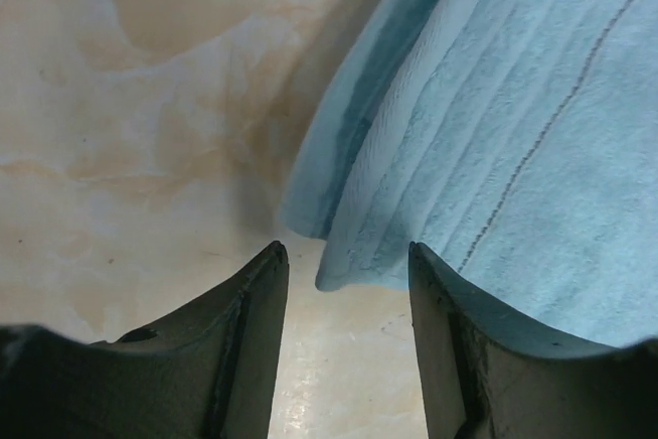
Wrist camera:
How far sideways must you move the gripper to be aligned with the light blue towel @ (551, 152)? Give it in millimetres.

Right: 80 mm.

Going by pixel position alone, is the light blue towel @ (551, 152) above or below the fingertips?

Above.

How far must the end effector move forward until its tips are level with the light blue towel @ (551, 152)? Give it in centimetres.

4.1 cm.

